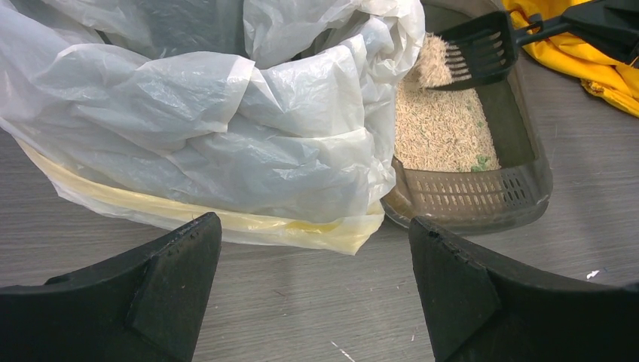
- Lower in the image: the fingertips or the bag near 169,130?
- The fingertips are lower in the image.
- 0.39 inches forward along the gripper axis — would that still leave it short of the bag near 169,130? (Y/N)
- Y
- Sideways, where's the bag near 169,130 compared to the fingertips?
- 62 millimeters left to line up with the bag near 169,130.
